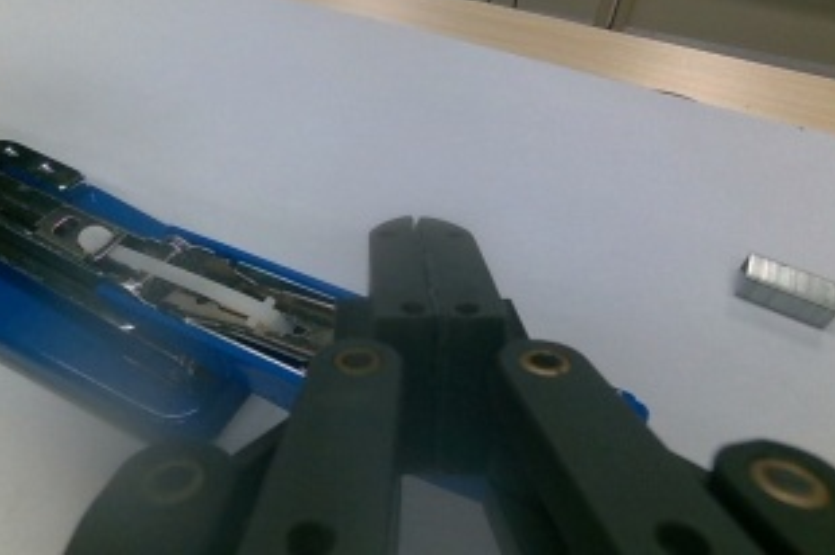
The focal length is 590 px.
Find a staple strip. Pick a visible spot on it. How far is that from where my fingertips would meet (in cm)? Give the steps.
Where the fingertips would meet: at (411, 275), depth ≈ 11.2 cm
Staple strip: at (787, 286), depth ≈ 16.7 cm
Forward = object depth - fingertip depth = 16.7 - 11.2 = 5.5 cm
Right of the fingertips ≈ 11.3 cm
Down from the fingertips ≈ 0.7 cm
Distance = √(forward² + right² + down²) = √(5.5² + 11.3² + 0.7²) = 12.6 cm
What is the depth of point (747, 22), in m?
1.178
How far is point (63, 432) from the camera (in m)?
0.139
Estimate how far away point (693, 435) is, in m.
0.141
